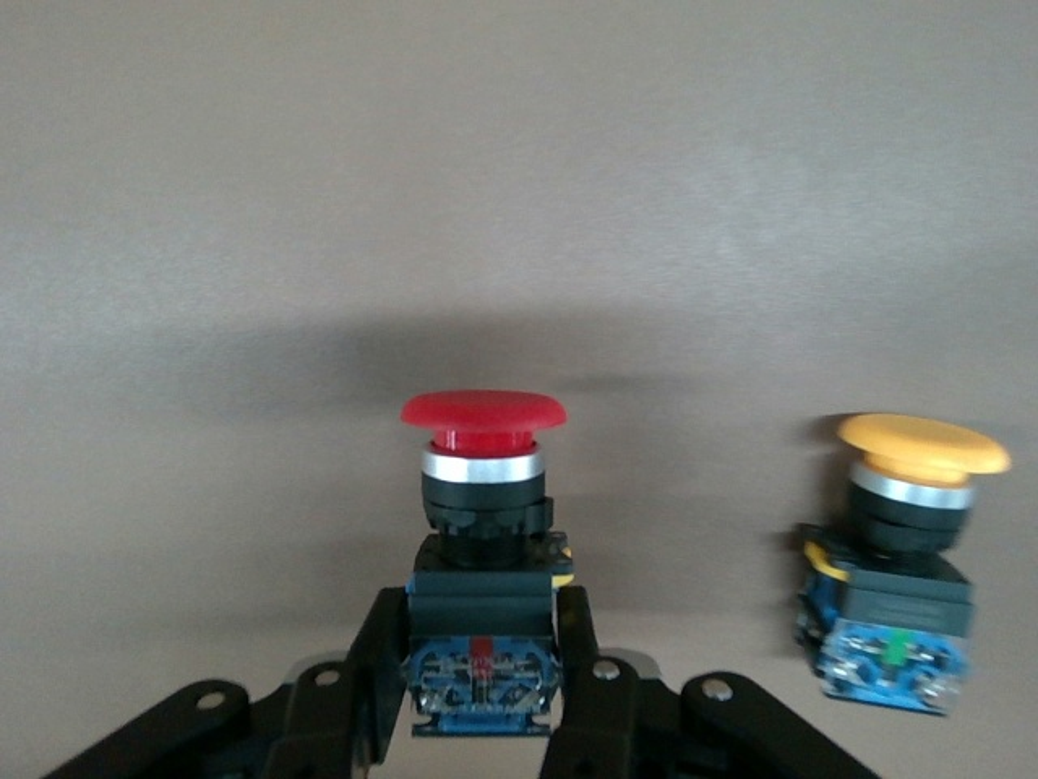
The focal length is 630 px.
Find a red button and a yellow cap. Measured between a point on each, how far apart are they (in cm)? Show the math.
Red button: pixel (474, 422), depth: about 13.6 cm
Yellow cap: pixel (917, 450), depth: about 15.8 cm
Offset in the image plane: about 11.1 cm
Depth offset = 15.8 - 13.6 = 2.2 cm
Straight-line distance = sqrt(offset in the image plane^2 + depth offset^2) = sqrt(11.1^2 + 2.2^2) = 11.3 cm
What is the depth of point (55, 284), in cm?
20.9
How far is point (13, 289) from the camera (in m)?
0.211
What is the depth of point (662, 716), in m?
0.109
